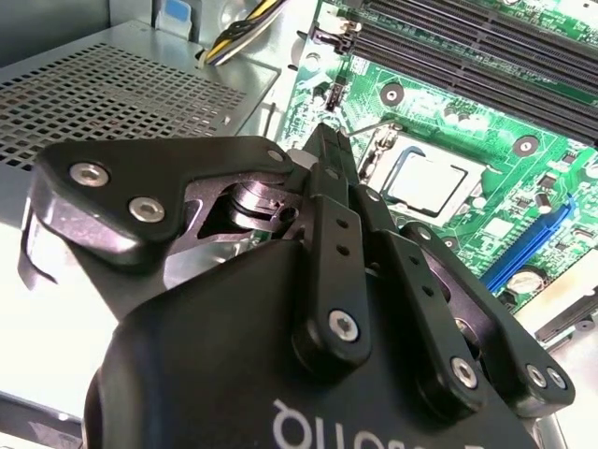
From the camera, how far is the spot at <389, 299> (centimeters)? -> 9 centimeters or so.
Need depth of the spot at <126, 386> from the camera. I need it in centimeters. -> 5 centimeters from the camera.
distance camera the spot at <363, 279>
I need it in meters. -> About 0.09 meters.
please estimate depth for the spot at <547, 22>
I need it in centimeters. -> It's roughly 16 centimeters from the lens.
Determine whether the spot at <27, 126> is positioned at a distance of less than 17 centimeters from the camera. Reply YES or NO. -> YES.
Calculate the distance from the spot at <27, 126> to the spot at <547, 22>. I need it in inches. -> Best guess: 8 inches.
